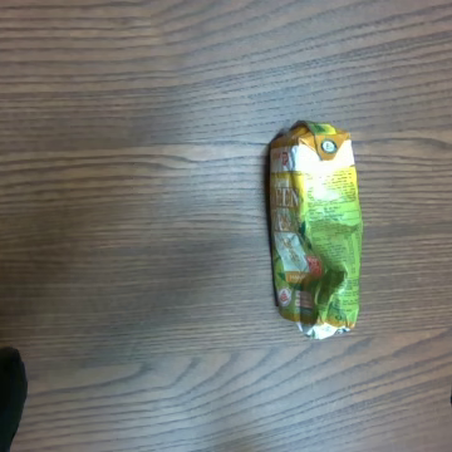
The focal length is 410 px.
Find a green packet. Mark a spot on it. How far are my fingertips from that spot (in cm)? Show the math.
Where the fingertips would meet: at (229, 371), depth ≈ 9.5 cm
Green packet: at (315, 215), depth ≈ 25.8 cm
Forward = object depth − fingertip depth = 25.8 − 9.5 = 16.3 cm
Right of the fingertips ≈ 5.3 cm
Down from the fingertips ≈ -4.1 cm
Straight-line distance = √(forward² + right² + down²) = √(16.3² + 5.3² + (-4.1)²) = 17.6 cm
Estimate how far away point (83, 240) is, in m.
0.292
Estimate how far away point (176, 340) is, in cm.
31.0
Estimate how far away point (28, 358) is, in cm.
29.7
